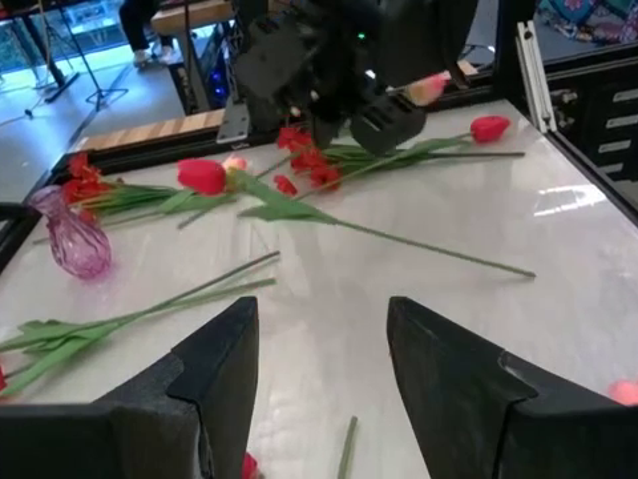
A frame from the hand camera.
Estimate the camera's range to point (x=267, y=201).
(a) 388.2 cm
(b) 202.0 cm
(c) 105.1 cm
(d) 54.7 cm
(d)

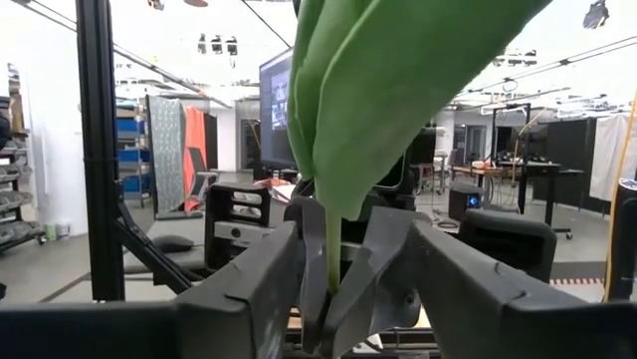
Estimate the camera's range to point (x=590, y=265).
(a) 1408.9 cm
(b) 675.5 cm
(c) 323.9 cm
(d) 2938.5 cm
(c)

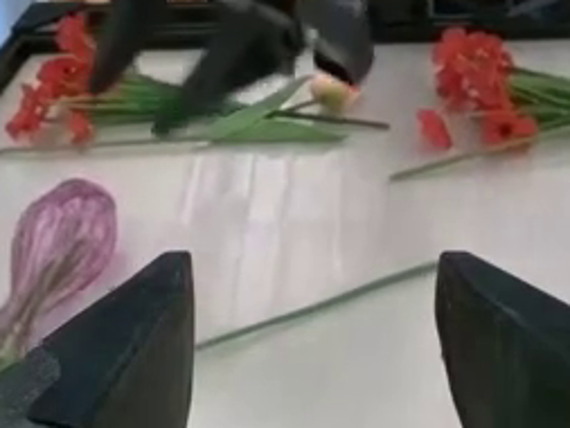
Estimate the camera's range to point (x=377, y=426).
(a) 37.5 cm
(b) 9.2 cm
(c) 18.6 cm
(a)

